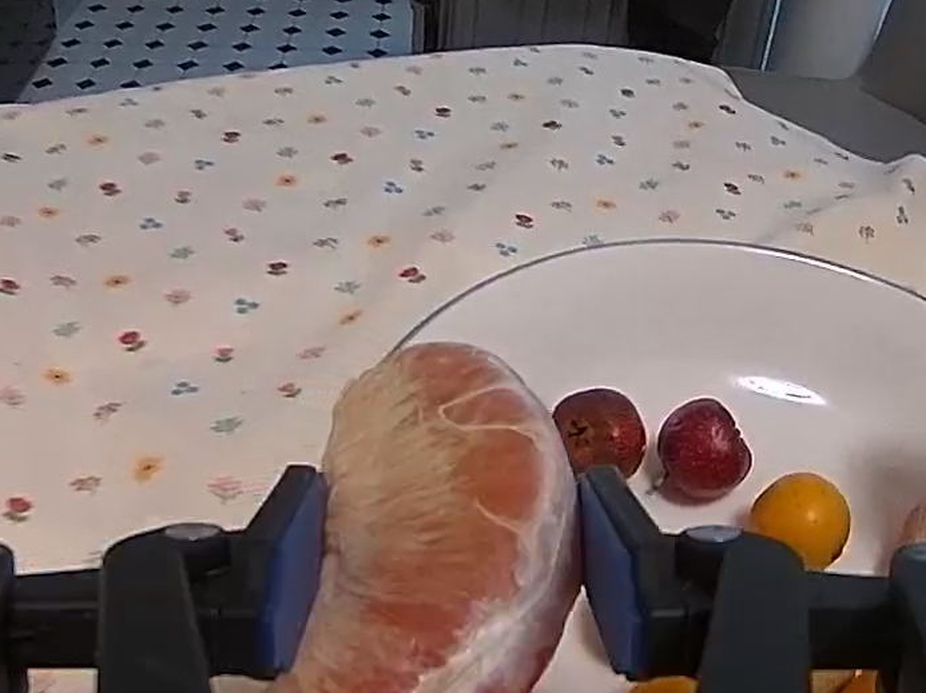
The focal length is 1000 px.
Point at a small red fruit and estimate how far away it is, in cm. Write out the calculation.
Position in the image: (707, 455)
Edges: (663, 469), (739, 431)
Size in pixels = √((739 − 663)² + (469 − 431)²) = 85 px
Actual size ≈ 2.1 cm
Distance from the camera = focal length × actual size / size in pixels = 1000 × 2.1 / 85 = 24.7 cm
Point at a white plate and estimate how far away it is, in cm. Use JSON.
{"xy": [849, 377], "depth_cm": 26.8}
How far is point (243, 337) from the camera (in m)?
0.290
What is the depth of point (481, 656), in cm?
11.0
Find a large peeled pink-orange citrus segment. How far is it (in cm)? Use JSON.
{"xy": [448, 582], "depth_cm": 11.7}
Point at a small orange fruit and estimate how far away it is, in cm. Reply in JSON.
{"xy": [803, 509], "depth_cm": 22.0}
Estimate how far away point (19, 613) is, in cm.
8.7
